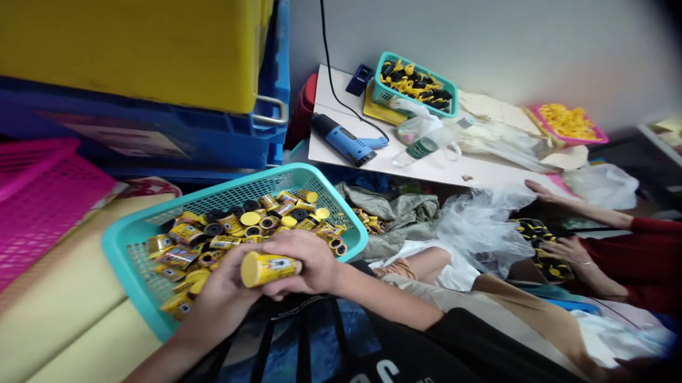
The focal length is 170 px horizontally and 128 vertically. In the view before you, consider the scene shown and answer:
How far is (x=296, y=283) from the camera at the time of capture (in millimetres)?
157

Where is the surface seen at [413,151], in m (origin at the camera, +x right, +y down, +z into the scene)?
(0.211, -0.154, 0.523)

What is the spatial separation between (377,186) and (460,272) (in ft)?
1.708

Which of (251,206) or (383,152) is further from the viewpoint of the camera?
(383,152)

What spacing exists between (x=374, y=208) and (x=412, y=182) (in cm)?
43.1

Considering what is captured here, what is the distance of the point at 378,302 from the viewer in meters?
0.232

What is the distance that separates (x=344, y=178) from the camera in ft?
2.364

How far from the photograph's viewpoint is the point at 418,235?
2.271 ft

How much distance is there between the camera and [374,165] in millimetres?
571

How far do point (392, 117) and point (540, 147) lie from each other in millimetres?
740

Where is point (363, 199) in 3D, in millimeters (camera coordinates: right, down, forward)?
(84, 39, 664)

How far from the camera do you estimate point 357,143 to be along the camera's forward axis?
470 mm

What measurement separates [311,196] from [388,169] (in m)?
0.327

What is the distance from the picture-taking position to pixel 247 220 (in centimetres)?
29.6

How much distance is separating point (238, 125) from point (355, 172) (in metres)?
0.530

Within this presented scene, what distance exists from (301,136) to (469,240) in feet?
2.808

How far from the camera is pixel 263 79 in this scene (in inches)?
9.84

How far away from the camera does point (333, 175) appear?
28.52 inches

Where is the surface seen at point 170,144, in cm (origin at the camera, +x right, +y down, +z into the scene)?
(-28.2, -10.2, 26.4)
